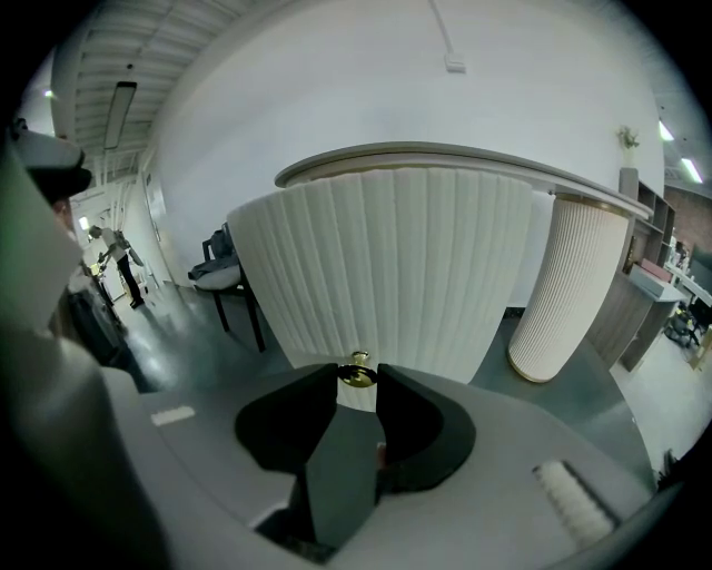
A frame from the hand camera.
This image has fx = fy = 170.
[INFO] closest to lens, the surface at (490,363) or the surface at (491,155): The surface at (491,155).
[INFO] the surface at (223,298) → the surface at (497,364) length: 207.8 cm.
[INFO] the surface at (223,298)-the surface at (465,161) closer to camera: The surface at (465,161).
[INFO] farther target (the surface at (497,364), the surface at (305,149)): The surface at (305,149).
[INFO] real distance the surface at (491,155) to the surface at (305,149): 91.2 cm.
[INFO] distance from camera to the surface at (268,372): 71.1 cm.
